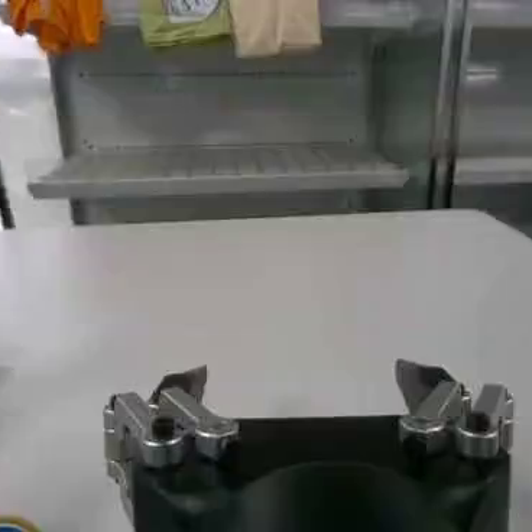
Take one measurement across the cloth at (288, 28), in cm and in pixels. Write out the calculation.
Actual span: about 18.8 cm
Edges: (233, 28), (320, 28)
Span in pixels = 320 - 233 = 87 px
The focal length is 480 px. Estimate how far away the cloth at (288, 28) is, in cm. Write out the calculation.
Distance from the camera = focal length * actual span / span in pixels = 480 * 18.8 / 87 = 103.7 cm
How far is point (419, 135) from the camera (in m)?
1.140
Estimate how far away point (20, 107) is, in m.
1.385
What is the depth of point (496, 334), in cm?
36.4
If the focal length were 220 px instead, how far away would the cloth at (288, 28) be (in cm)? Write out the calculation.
Distance from the camera = focal length * actual span / span in pixels = 220 * 18.8 / 87 = 47.5 cm
